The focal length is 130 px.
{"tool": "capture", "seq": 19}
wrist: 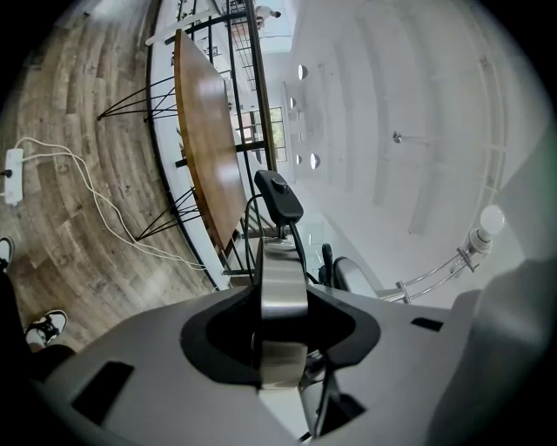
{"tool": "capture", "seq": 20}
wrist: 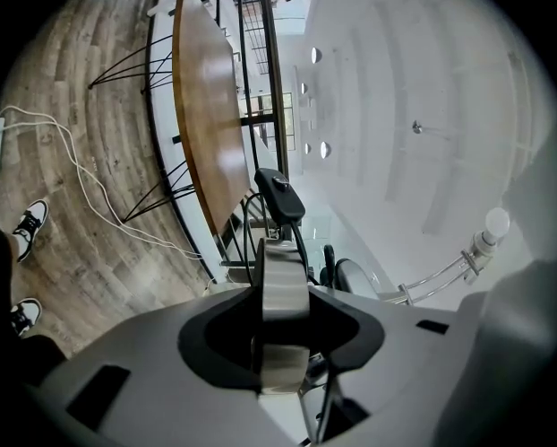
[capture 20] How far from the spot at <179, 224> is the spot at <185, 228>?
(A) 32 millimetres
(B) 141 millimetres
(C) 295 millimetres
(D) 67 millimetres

D

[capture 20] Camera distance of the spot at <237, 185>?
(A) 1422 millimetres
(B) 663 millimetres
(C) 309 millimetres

B

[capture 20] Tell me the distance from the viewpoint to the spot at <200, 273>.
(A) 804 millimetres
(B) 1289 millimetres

B

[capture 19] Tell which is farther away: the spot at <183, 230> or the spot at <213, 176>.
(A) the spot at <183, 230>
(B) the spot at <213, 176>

A

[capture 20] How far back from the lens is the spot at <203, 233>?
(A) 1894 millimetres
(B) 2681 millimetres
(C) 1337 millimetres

C

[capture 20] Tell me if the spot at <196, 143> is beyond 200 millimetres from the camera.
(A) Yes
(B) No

A

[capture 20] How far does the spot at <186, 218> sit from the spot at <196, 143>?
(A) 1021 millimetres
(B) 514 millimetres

A

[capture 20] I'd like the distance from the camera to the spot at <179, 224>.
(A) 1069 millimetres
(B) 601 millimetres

A

